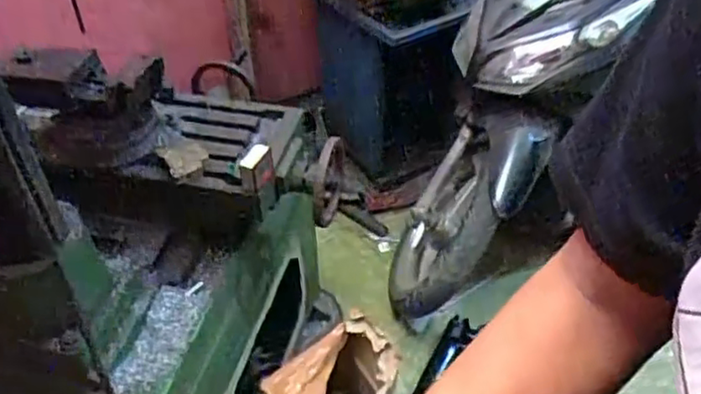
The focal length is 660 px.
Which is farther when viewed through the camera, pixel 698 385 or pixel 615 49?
pixel 615 49

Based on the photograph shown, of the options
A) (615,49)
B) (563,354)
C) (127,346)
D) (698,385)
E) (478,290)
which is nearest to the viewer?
(698,385)

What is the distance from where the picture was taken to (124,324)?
38.94 inches

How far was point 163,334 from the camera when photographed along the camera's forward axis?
1007 millimetres

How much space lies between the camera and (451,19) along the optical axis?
1.57m

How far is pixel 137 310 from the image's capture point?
1.00 meters

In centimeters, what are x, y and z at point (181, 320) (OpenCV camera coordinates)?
(-26.1, 19.1, 102.5)

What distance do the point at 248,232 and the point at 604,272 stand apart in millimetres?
792

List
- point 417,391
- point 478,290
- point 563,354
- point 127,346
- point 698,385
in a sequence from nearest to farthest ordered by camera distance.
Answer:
point 698,385
point 563,354
point 127,346
point 417,391
point 478,290

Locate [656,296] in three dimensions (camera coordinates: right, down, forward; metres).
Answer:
(0.191, 0.062, 0.415)

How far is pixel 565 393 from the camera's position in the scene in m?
0.44

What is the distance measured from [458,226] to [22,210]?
0.95 metres

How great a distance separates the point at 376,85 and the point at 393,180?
39.5 centimetres

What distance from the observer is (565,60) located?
1.31 metres

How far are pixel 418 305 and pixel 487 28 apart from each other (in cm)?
63.5

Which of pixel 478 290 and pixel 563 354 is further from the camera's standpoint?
pixel 478 290

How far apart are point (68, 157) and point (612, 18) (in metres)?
1.02

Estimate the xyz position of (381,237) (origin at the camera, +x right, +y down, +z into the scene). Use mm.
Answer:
(87, 115, 1876)

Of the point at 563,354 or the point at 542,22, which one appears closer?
the point at 563,354

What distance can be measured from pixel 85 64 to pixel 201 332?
45.7 cm

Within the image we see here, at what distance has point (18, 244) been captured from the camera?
0.87 m

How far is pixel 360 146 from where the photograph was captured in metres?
1.83

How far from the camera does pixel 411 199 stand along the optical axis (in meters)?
1.99
